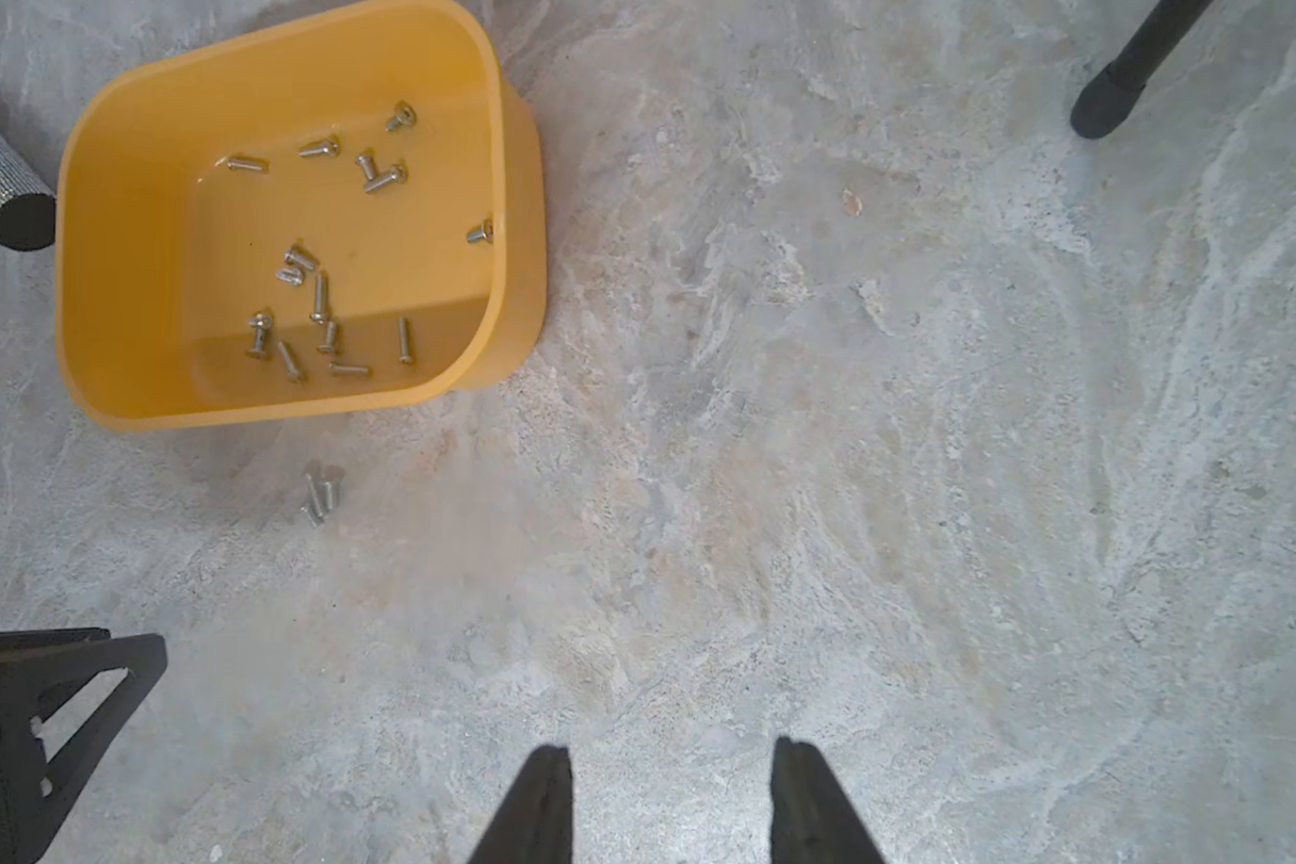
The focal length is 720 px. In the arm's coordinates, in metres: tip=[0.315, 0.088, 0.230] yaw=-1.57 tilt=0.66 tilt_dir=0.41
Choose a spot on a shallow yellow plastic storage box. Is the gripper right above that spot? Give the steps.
Shallow yellow plastic storage box: at (179, 232)
Where the gripper would land: (830, 566)
Error right in the picture ≈ -0.364 m
Error up in the picture ≈ 0.163 m
Picture right, in the arm's axes = (cos(yaw), sin(yaw)) = (cos(-1.57), sin(-1.57)) = (0.001, -1.000)
Picture up, in the arm's axes = (-sin(yaw), cos(yaw)) = (1.000, 0.001)
Move = error right · picture right + error up · picture up = -0.364 · (0.001, -1.000) + 0.163 · (1.000, 0.001) = (0.163, 0.364) m
Target = tip + move = (0.315, 0.088) + (0.163, 0.364) = (0.478, 0.452) m
Length of the move = √(0.163² + 0.364²) = 0.399 m
Lined up (within 0.02 m)? 0.399 ≥ 0.02, so no
